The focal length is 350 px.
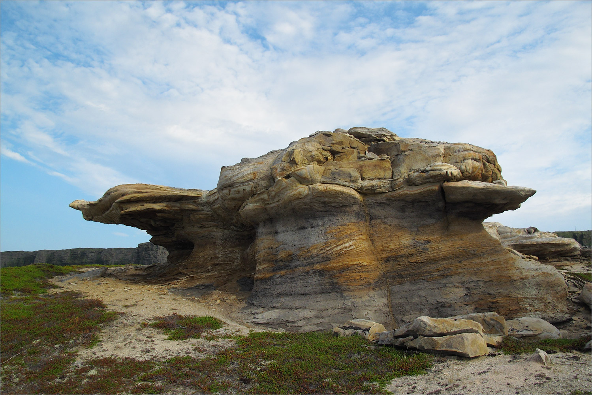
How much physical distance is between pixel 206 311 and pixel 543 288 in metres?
16.4

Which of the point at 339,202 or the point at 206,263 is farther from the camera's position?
the point at 206,263

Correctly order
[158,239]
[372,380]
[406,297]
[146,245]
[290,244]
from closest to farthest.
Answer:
[372,380]
[406,297]
[290,244]
[158,239]
[146,245]

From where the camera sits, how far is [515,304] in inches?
591

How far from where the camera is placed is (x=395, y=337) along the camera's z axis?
12.5 m

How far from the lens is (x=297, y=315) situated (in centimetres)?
1719

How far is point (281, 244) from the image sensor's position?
19.9 meters

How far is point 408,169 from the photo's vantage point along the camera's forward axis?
1855 centimetres

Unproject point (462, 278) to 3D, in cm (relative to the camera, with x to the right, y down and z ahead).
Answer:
(768, 374, 1602)

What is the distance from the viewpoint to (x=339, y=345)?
42.7 ft

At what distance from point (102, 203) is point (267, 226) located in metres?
12.7

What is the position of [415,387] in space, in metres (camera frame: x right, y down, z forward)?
(3.26, 5.18, 9.48)

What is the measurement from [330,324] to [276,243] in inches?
229

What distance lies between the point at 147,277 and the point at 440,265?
2146cm

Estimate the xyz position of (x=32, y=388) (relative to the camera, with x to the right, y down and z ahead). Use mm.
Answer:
(-8145, 5883, 10727)

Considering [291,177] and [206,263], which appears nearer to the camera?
[291,177]

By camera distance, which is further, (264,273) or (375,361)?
(264,273)

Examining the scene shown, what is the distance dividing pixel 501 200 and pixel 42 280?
94.7 ft

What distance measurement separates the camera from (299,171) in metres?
18.7

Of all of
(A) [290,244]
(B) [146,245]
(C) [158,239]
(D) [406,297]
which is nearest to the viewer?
(D) [406,297]

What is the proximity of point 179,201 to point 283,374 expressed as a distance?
16754mm

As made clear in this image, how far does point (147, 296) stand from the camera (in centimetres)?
2061

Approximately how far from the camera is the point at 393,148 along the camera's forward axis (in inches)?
778
